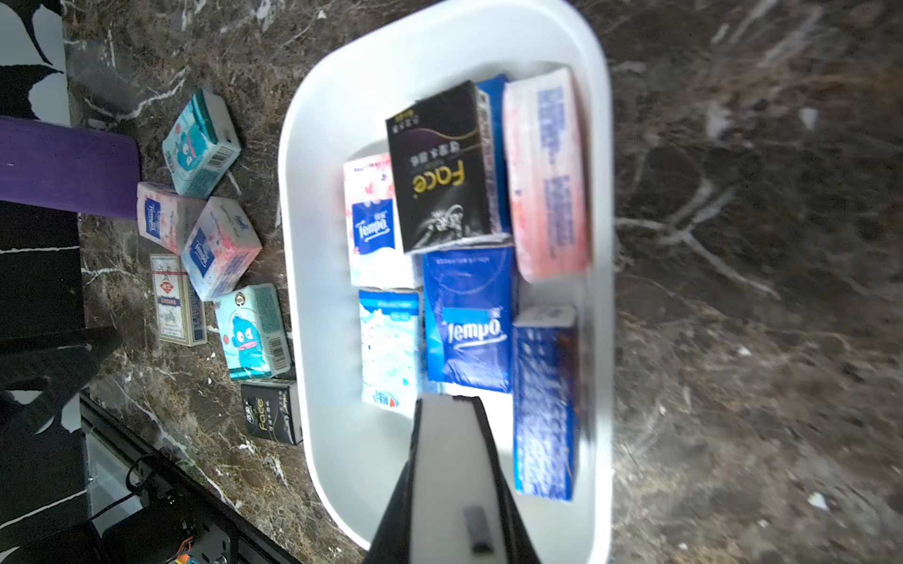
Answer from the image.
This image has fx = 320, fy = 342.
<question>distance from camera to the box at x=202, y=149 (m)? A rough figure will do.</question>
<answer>0.26 meters.</answer>
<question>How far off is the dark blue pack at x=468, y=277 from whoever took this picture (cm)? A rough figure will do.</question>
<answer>16 centimeters.</answer>
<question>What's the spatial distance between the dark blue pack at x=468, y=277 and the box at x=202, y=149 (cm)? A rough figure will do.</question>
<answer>26 centimeters.</answer>
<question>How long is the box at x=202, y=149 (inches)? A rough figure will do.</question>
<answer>3 inches.</answer>
